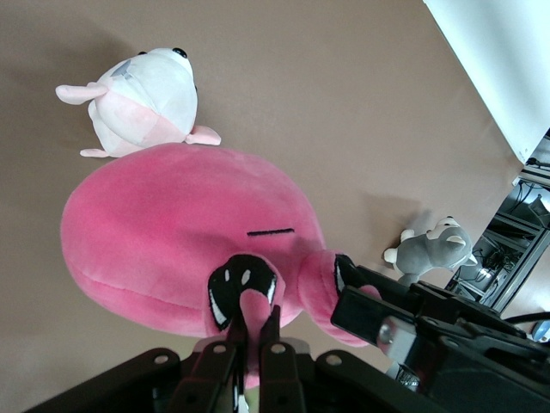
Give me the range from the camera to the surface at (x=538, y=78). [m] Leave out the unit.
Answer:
0.902
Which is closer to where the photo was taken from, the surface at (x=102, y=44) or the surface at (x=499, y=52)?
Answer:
surface at (x=102, y=44)
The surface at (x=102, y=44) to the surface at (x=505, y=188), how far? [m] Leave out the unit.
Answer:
1.205
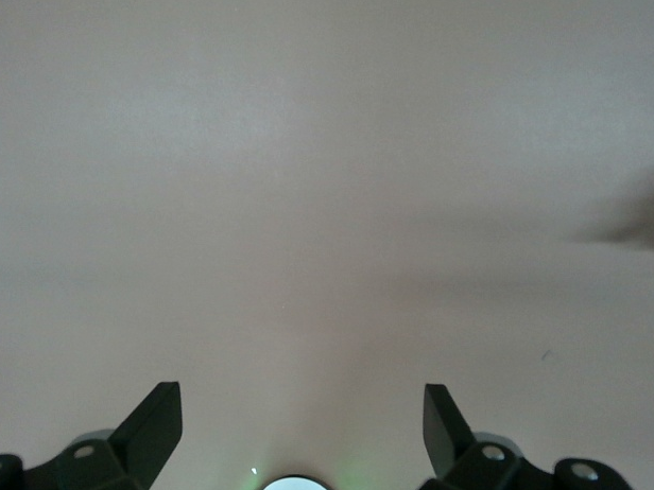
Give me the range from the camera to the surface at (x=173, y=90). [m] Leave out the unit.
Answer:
0.578
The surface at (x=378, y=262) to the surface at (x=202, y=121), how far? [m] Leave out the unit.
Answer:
0.324
